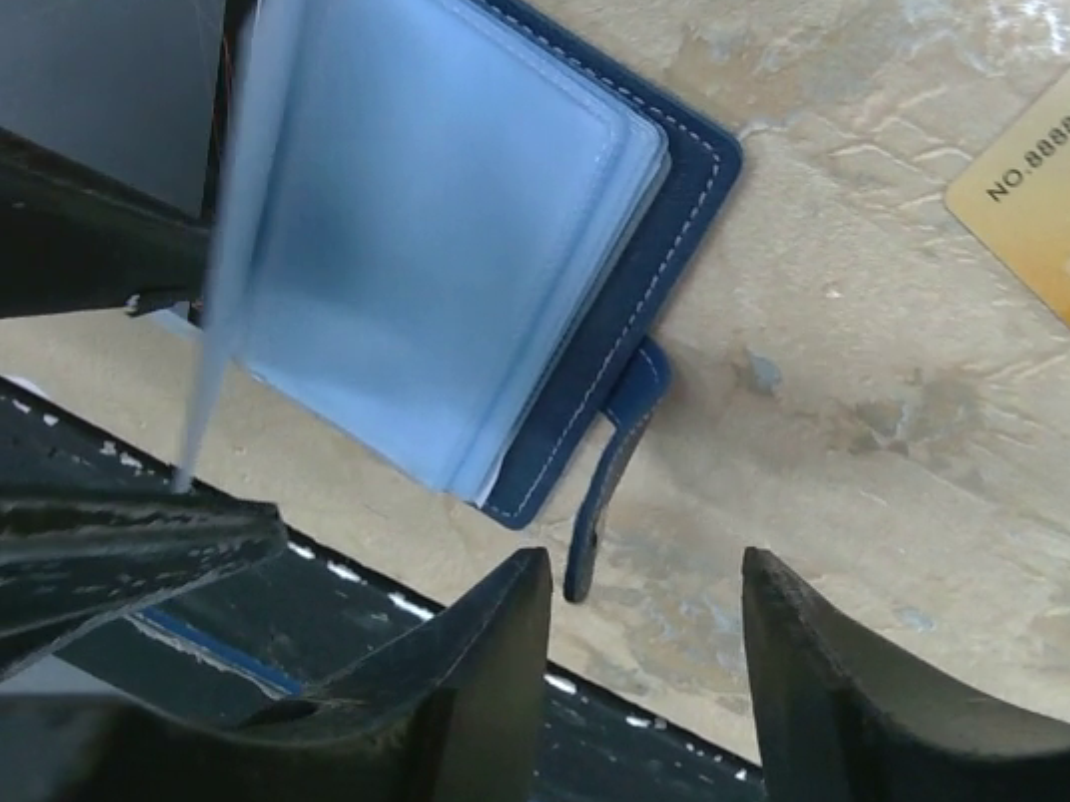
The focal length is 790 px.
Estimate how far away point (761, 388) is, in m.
0.159
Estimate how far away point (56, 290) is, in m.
0.130
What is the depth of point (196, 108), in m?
0.143
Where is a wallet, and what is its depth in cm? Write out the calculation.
Position in the image: (464, 210)
Edges: (226, 171), (647, 338)
Span in pixels = sqrt((647 - 226)^2 + (338 - 171)^2) = 453 px
Real span ≈ 8.7 cm
Distance = focal length * real span / span in pixels = 790 * 8.7 / 453 = 15.2 cm
